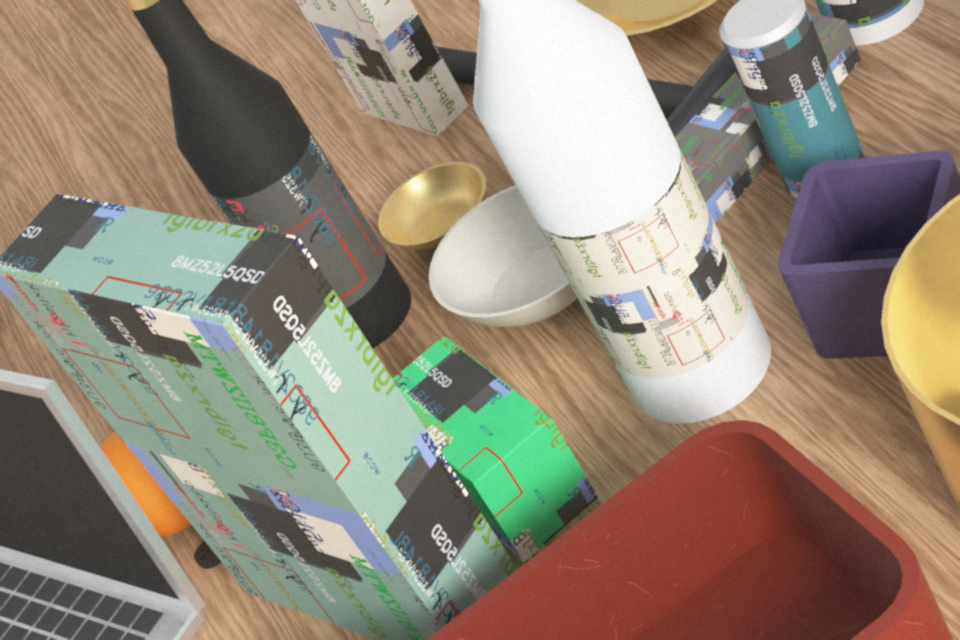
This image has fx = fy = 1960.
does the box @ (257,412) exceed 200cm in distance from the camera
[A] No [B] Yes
A
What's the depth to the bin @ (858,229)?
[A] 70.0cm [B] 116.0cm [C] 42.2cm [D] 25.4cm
B
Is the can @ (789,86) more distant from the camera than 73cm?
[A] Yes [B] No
A
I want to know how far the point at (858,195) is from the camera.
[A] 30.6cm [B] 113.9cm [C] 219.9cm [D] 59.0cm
B
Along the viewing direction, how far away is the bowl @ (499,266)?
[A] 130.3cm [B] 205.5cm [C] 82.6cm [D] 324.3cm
A
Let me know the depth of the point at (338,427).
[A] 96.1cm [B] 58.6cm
A
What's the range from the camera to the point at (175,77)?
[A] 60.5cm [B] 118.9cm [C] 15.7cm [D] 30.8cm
B
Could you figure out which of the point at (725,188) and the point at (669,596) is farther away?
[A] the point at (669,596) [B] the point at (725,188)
B
